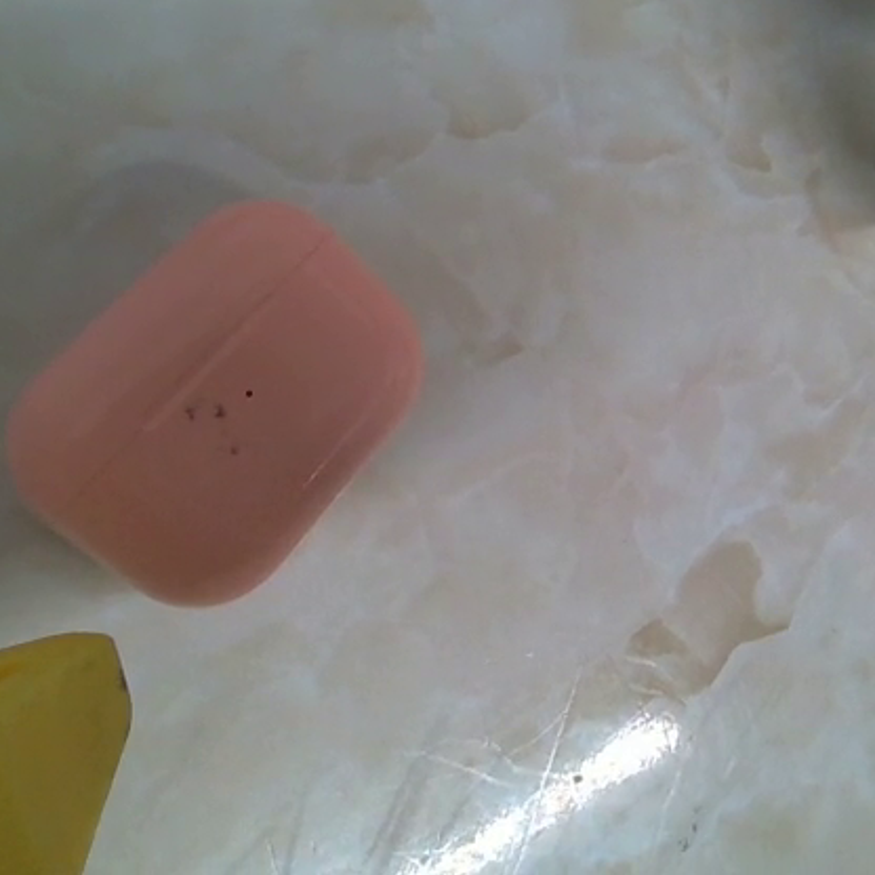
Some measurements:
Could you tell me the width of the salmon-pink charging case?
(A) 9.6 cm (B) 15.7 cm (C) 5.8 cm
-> (C) 5.8 cm
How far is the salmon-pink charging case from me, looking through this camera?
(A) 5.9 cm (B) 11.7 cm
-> (B) 11.7 cm
